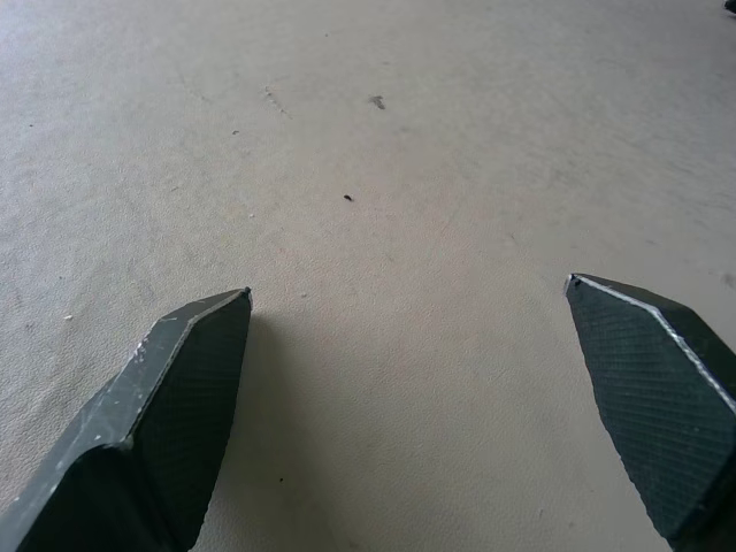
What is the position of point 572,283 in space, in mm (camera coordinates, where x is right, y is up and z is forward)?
(46, -1, 102)

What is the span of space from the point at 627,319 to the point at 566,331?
32mm

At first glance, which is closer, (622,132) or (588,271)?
(588,271)

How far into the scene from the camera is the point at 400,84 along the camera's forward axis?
0.173 m

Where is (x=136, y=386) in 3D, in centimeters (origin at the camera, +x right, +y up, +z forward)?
(-3.2, -1.5, 6.2)

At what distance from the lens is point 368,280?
115 mm

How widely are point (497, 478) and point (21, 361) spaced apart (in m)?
0.098

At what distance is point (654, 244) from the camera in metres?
0.136

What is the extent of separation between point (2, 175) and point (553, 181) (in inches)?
6.41

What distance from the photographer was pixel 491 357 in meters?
0.105

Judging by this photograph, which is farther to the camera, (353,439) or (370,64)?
(370,64)

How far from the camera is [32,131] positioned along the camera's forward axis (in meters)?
0.132

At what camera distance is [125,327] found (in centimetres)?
9.8

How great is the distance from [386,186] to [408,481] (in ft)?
0.276

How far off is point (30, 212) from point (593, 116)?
0.192 meters

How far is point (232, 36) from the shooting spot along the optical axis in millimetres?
182

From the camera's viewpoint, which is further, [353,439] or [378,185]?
[378,185]

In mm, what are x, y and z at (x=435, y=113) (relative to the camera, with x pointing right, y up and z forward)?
(24, 60, 164)

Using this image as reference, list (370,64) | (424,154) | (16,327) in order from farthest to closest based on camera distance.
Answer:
1. (370,64)
2. (424,154)
3. (16,327)

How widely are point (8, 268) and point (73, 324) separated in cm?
2.4

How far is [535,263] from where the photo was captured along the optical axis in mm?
125

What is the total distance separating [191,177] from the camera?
0.422 ft

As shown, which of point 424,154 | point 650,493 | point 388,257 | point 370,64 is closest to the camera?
point 650,493
